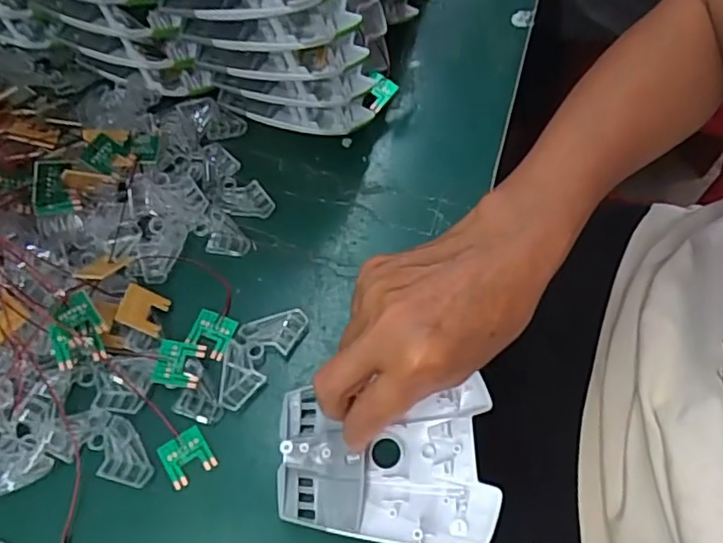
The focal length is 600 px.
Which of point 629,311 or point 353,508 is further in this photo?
point 629,311

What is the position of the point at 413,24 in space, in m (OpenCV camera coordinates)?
(0.039, -0.186, 0.455)

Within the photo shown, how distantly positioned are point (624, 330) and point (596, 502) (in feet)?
0.41

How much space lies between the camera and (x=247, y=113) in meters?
0.42

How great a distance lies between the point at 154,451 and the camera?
1.069ft

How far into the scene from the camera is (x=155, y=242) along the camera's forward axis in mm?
371

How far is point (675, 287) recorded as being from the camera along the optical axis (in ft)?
1.26

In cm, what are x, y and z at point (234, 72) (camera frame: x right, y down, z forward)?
(-8.0, -12.6, 38.1)

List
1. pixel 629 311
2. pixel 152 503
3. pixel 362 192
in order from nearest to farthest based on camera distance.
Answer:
pixel 152 503, pixel 362 192, pixel 629 311

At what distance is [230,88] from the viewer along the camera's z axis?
40.7cm

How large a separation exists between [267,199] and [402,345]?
0.17m

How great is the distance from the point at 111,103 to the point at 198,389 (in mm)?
220

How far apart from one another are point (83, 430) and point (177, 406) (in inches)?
1.97

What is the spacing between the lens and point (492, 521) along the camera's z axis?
296 mm

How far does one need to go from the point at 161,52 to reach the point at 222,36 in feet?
0.27

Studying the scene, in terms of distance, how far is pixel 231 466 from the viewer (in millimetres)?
327

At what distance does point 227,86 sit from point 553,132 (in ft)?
0.71

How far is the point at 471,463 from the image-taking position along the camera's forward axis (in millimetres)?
312

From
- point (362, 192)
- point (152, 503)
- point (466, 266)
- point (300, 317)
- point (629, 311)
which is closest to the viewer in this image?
point (466, 266)

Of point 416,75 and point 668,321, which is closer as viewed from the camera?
point 668,321

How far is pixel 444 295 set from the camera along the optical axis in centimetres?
27.4

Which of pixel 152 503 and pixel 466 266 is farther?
pixel 152 503

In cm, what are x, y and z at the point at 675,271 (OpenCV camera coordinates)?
(20.2, 0.0, 38.8)
